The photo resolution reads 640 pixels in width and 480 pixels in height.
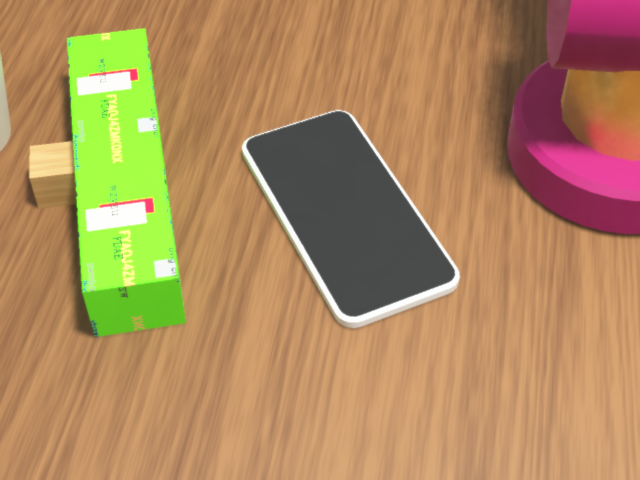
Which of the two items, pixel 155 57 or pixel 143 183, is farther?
pixel 155 57

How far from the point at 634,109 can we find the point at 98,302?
29.2 cm

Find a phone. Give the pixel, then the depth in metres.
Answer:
[349,219], 0.595 metres

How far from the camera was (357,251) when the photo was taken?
0.580m

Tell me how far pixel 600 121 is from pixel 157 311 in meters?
0.255

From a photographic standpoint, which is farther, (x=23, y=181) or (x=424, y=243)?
(x=23, y=181)

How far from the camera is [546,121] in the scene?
606 millimetres

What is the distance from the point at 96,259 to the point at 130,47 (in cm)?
16.2

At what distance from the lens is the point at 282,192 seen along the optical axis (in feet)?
1.995

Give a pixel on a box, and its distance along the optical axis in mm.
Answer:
[121,187], 568 mm

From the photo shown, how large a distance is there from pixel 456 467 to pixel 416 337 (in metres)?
0.076

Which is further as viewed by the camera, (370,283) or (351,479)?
(370,283)

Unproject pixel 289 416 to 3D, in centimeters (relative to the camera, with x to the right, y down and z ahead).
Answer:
(-1.5, 8.6, 52.4)

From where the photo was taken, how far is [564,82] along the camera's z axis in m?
0.627

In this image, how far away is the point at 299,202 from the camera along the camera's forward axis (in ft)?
1.979

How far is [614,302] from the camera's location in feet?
1.864

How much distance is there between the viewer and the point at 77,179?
0.572 metres

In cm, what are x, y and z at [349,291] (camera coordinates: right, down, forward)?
(1.5, 2.7, 56.3)

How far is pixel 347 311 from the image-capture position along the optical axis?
21.83 inches
